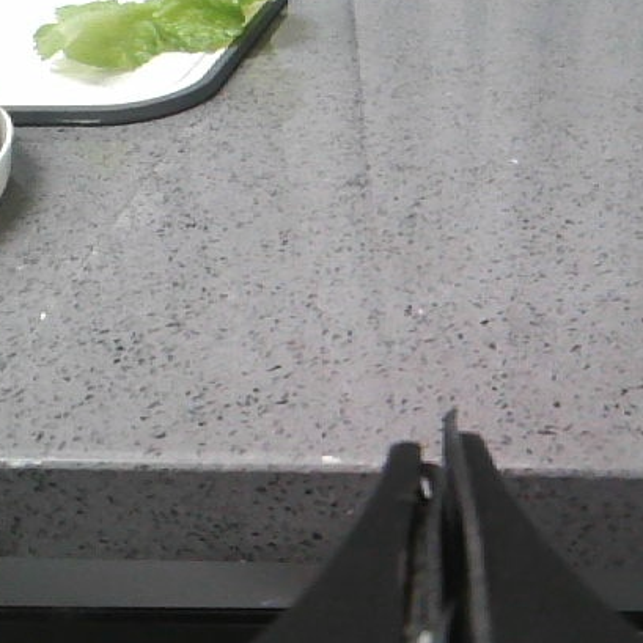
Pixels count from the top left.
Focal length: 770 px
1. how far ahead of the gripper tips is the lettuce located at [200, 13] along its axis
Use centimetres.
35.3
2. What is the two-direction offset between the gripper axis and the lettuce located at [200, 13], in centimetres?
left 12.8, up 6.1
